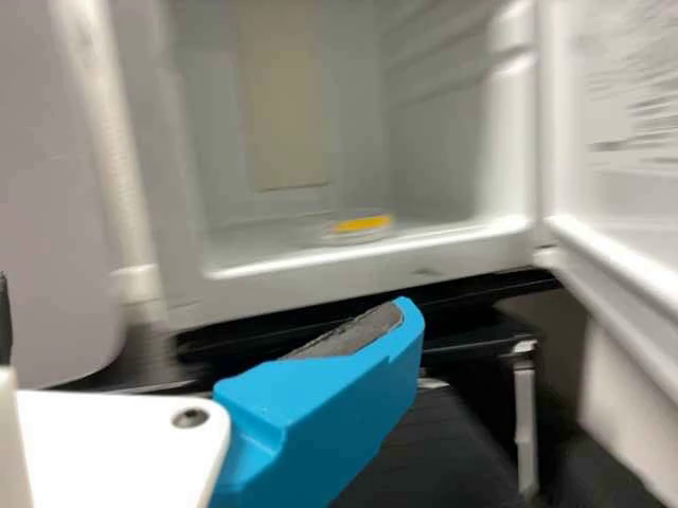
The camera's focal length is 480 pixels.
The surface at <550, 48> further away than the surface at <384, 89>? Yes or no?
=> no
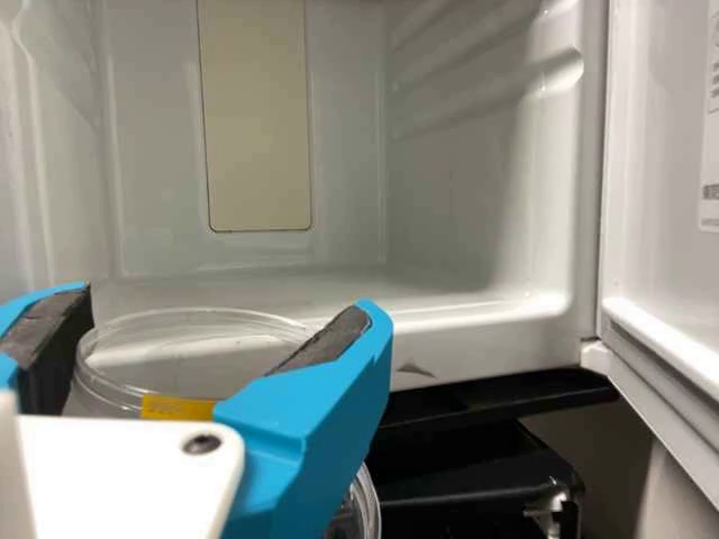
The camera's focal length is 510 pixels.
The surface at <320, 209> further away than the surface at <591, 439>? Yes or no?
=> yes
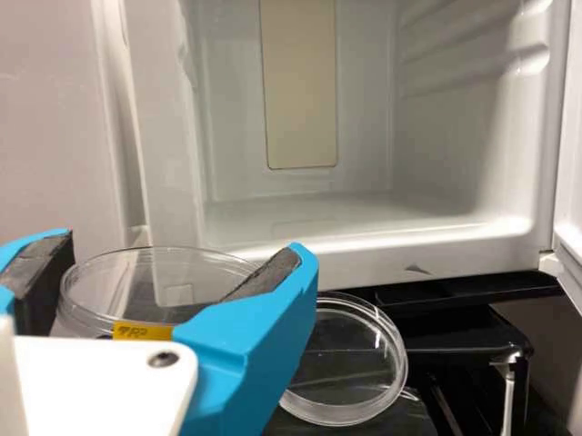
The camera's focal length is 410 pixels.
The surface at <317, 121> further away than the surface at <447, 341>? Yes or no?
=> yes
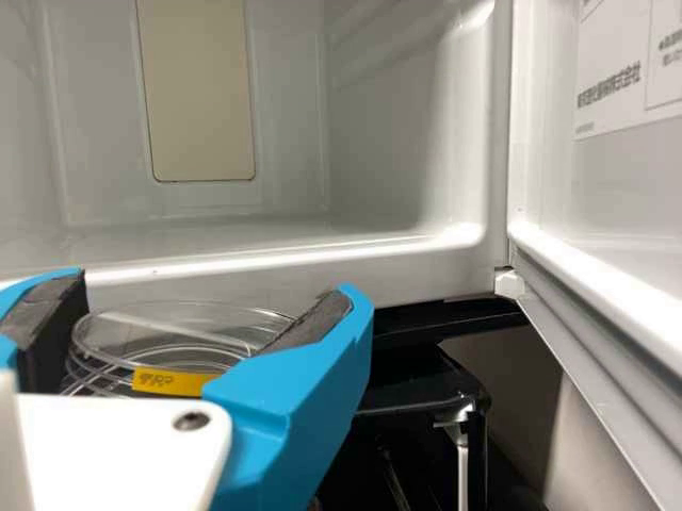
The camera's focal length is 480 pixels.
The surface at <39, 215> further away than the surface at <208, 260>? Yes or no?
=> yes
